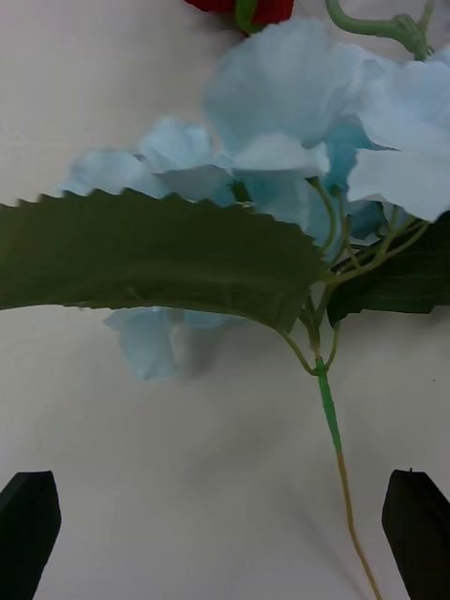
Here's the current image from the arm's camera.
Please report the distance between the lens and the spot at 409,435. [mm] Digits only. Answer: 207
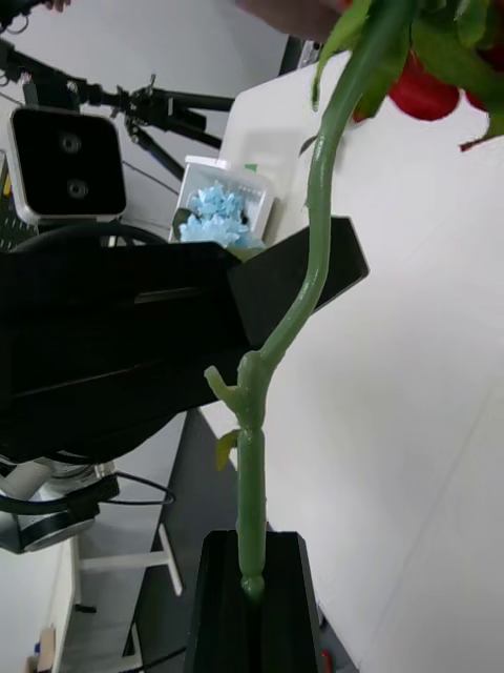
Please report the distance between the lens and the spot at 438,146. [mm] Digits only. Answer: 457
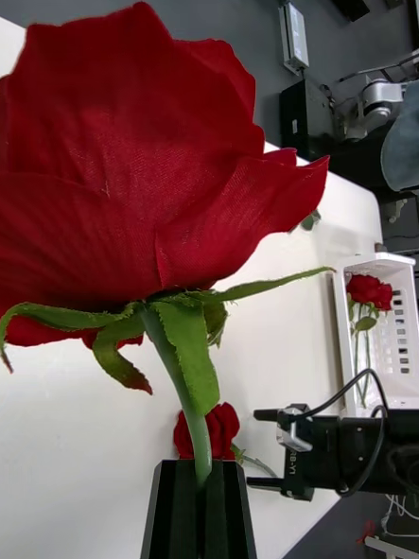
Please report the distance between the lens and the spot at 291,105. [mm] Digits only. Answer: 2250
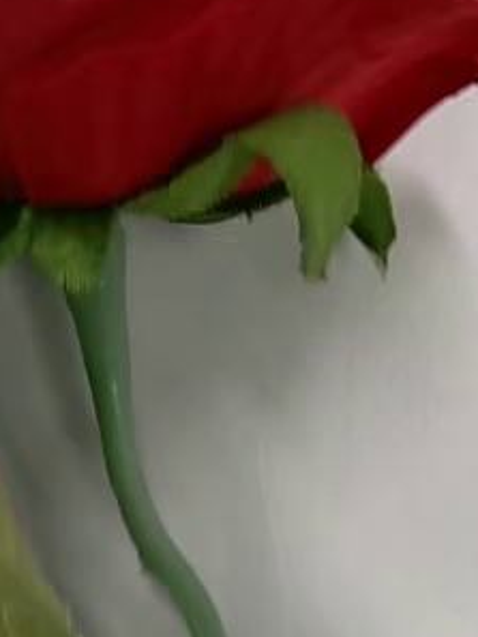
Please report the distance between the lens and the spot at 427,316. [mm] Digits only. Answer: 110
